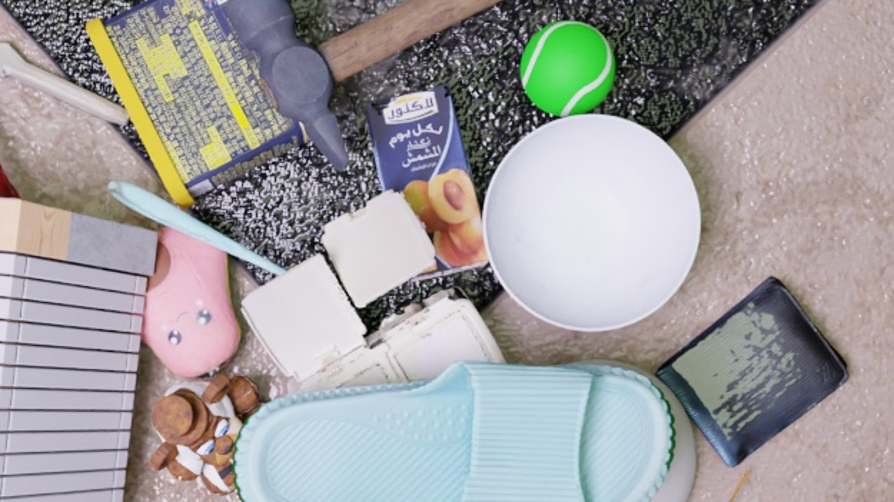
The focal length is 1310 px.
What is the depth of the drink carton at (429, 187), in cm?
92.3
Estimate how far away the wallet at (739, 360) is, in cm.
92.8
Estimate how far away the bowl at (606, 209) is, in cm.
90.5
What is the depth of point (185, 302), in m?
0.89
